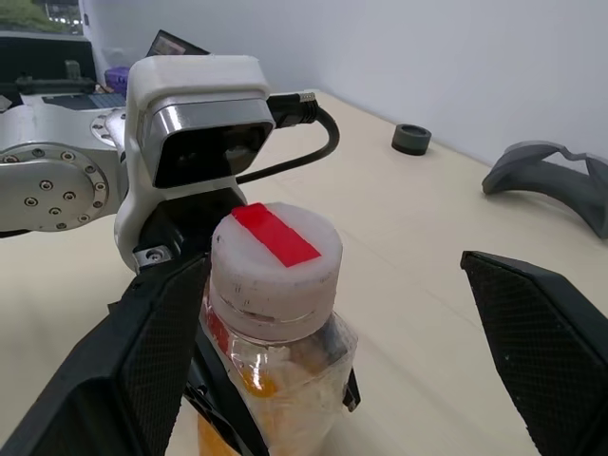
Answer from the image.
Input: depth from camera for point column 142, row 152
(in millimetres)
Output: 128 millimetres
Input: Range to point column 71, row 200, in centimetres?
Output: 18.3 centimetres
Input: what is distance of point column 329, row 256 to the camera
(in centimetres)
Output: 10.7 centimetres
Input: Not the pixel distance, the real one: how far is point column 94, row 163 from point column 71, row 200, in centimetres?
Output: 2.2 centimetres
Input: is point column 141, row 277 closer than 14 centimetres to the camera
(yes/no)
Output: Yes
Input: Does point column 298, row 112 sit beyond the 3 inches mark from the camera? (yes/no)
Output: Yes
